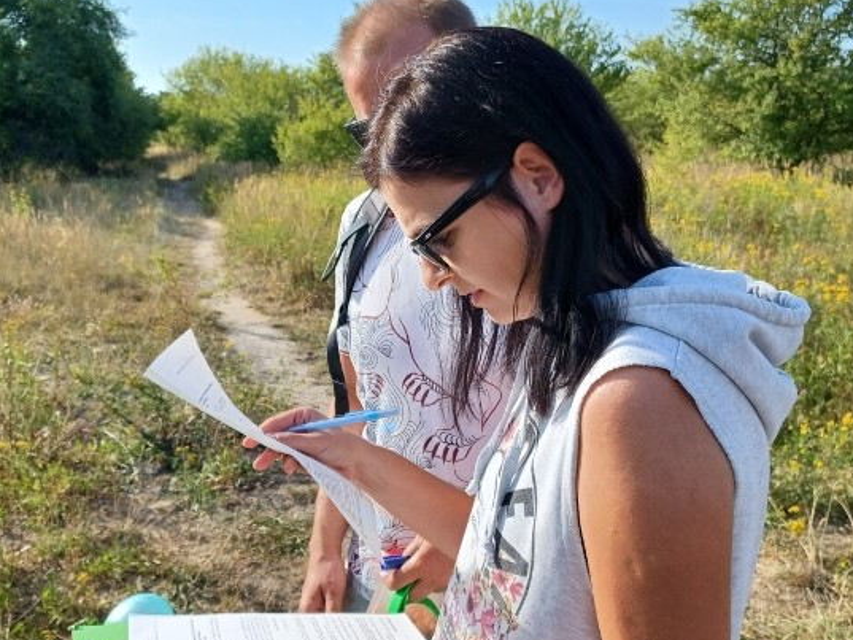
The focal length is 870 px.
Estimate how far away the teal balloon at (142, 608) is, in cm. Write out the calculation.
Edge pixels: (105, 618), (173, 608)
Real size ≈ 23.7 cm
Apparent size = √((173 − 105)² + (618 − 608)²) = 69 px
Distance from the camera = focal length × real size / apparent size = 870 × 23.7 / 69 = 298.8 cm
